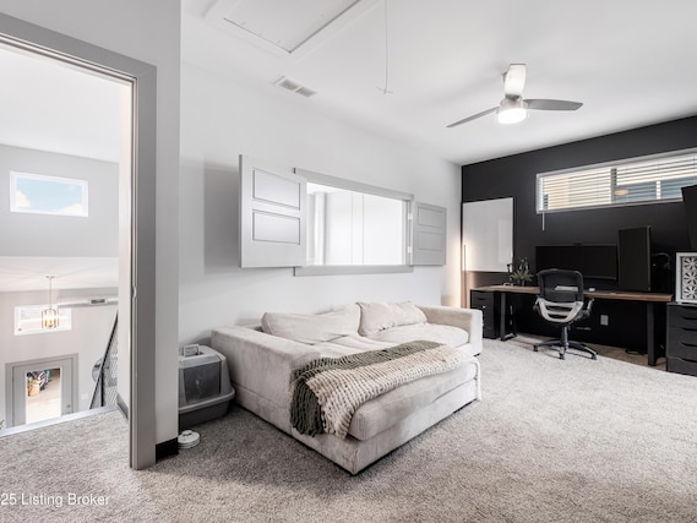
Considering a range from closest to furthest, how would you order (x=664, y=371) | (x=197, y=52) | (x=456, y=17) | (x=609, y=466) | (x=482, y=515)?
(x=482, y=515) → (x=609, y=466) → (x=456, y=17) → (x=197, y=52) → (x=664, y=371)

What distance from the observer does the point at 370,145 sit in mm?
4553

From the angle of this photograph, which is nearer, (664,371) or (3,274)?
(664,371)

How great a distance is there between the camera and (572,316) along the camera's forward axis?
155 inches

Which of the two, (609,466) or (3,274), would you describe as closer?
(609,466)

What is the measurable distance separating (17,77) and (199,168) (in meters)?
1.47

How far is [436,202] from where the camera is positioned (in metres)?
5.56

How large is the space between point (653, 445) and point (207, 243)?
11.7 ft

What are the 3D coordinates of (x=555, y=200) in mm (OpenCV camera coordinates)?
(3087, -913, 5018)

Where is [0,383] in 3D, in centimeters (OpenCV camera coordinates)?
(-592, 209, 620)

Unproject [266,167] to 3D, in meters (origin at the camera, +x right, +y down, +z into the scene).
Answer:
(-0.71, -0.83, 3.07)

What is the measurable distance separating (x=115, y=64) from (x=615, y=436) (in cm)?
368

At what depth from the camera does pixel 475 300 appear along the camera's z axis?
5.13 meters

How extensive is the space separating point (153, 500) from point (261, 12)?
285 centimetres

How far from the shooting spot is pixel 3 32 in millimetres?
1561

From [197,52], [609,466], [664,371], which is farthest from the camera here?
[664,371]

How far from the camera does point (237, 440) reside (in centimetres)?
224

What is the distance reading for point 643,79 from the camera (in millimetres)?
3066

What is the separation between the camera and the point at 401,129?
4421mm

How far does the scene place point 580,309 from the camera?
3.92 metres

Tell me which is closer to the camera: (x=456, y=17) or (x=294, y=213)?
(x=456, y=17)

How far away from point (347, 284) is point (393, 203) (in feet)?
5.40

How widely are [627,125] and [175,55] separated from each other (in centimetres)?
499
